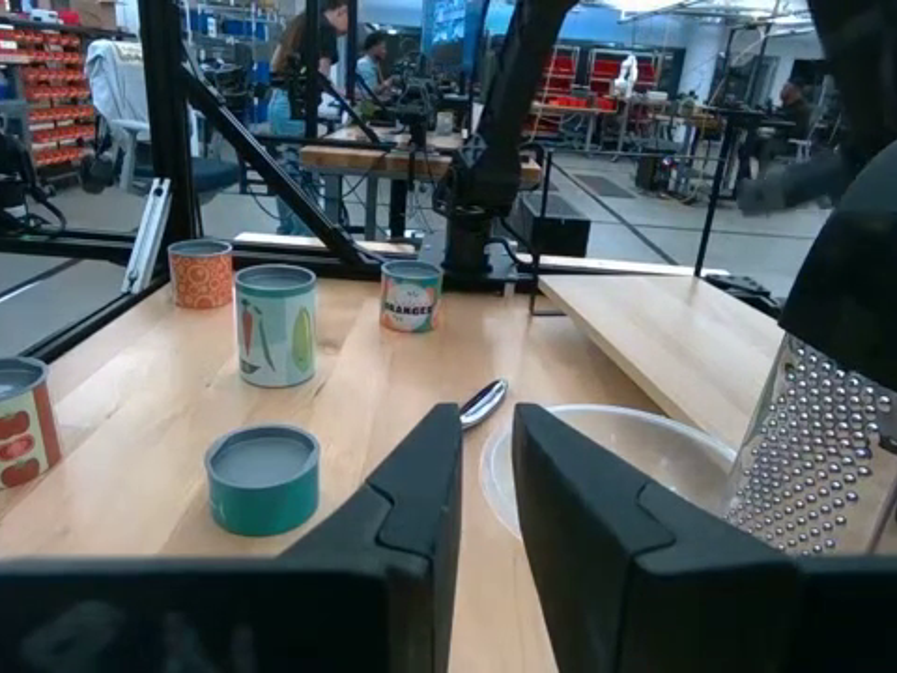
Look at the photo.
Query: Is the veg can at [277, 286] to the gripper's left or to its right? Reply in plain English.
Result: Left, judging by the image.
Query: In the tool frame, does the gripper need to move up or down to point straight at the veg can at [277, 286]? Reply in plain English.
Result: You'd move down.
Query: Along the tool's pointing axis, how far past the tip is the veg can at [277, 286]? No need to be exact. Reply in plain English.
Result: Roughly 38 cm.
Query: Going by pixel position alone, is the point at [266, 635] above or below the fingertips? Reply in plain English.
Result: In the frame, the point at [266, 635] is below the fingertips.
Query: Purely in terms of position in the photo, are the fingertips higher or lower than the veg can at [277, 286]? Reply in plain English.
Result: In the photo, the fingertips appear lower than the veg can at [277, 286].
